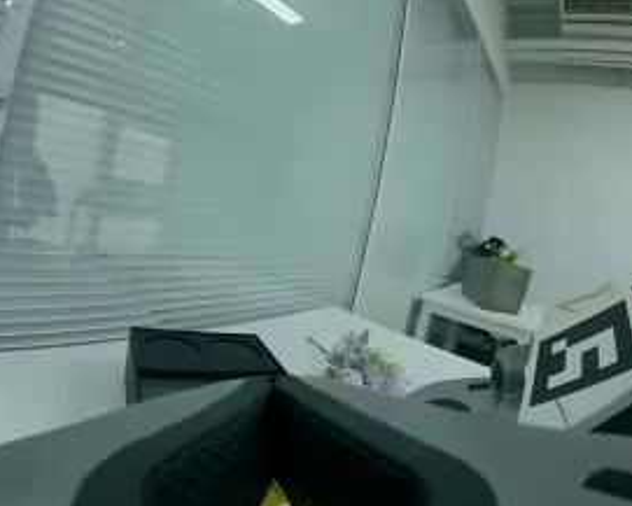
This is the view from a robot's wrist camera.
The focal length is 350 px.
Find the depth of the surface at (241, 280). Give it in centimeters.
about 77.2 cm
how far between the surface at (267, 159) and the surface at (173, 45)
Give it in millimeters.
about 310 mm
